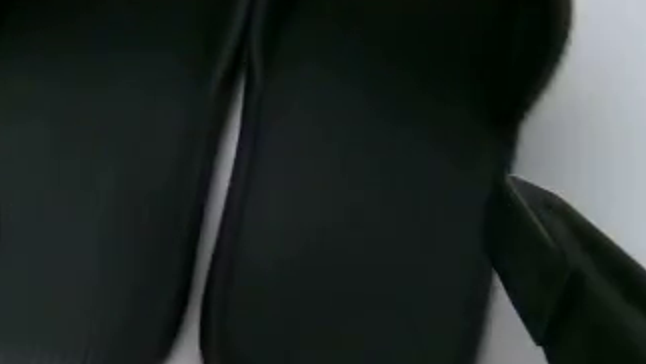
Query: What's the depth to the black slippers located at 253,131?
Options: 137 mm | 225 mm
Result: 225 mm
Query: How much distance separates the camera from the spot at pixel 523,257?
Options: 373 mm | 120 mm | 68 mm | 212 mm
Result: 120 mm
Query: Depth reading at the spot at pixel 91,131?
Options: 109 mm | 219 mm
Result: 219 mm
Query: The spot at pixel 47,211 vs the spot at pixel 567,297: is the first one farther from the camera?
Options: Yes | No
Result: Yes
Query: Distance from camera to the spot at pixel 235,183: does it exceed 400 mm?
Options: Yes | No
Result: No
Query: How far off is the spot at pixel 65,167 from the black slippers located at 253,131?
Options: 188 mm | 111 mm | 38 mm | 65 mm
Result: 65 mm
